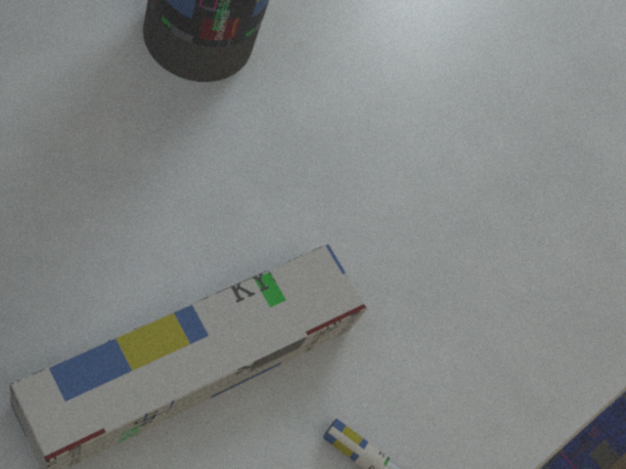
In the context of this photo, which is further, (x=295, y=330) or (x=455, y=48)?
(x=455, y=48)

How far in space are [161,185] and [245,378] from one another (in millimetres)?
137

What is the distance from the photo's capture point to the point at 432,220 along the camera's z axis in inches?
26.48

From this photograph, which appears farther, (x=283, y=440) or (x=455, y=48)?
(x=455, y=48)

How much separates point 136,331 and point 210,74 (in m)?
0.201

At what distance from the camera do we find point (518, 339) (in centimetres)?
65.0

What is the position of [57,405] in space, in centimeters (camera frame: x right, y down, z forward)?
(-13.2, 8.9, 51.9)

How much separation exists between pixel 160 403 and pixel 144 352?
29 mm

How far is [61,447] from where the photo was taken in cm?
51.0

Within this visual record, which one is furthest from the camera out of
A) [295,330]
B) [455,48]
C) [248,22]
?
[455,48]

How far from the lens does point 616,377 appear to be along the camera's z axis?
656 millimetres

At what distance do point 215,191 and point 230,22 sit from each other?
106 millimetres

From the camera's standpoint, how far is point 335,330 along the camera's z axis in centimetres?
59.8

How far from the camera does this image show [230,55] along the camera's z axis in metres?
0.654

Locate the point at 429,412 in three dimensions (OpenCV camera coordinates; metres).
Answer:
(0.070, 0.107, 0.613)

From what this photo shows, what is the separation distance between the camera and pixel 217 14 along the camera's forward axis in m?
0.609

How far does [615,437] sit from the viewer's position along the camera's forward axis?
1.650 metres
